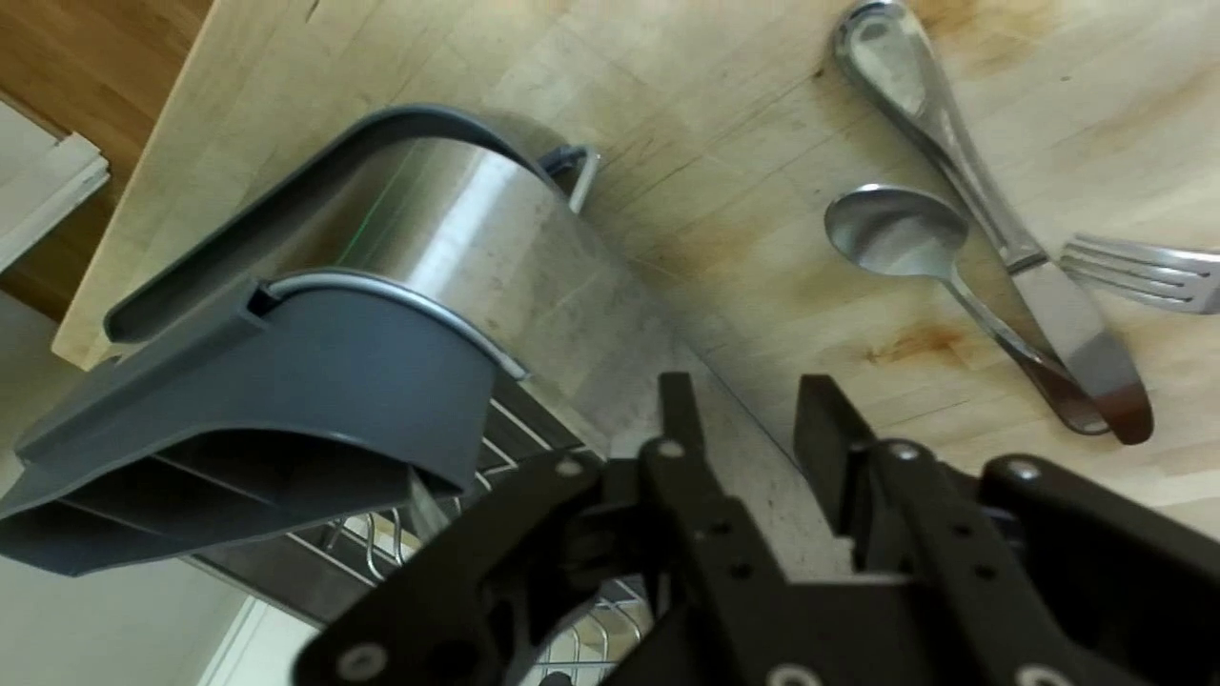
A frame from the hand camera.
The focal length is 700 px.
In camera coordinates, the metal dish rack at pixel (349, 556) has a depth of 0.484 m.
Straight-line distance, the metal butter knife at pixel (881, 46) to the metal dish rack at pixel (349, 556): 0.447 m.
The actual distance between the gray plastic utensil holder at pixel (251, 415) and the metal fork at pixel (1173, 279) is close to 0.305 m.
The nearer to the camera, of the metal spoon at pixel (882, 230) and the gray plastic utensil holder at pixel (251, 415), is the gray plastic utensil holder.
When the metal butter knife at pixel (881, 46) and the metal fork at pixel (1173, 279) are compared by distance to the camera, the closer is the metal butter knife.
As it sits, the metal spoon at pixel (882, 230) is 0.023 m tall.
